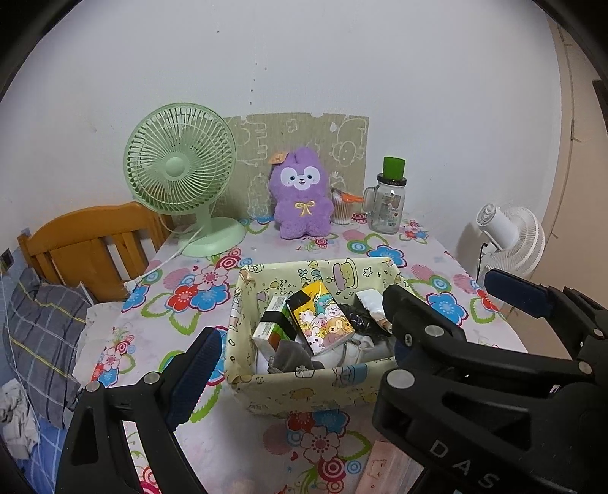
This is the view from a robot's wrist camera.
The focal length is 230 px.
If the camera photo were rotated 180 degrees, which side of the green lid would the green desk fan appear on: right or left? Right.
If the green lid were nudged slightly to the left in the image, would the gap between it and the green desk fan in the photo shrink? Yes.
